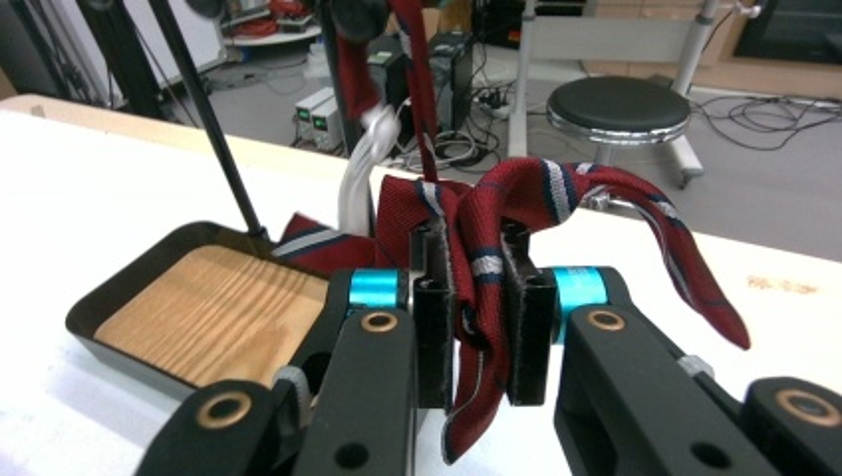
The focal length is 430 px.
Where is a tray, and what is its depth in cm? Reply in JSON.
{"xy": [197, 320], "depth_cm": 24.9}
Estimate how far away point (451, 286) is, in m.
0.084
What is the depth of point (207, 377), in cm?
22.0
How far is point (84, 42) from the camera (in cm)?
122.0
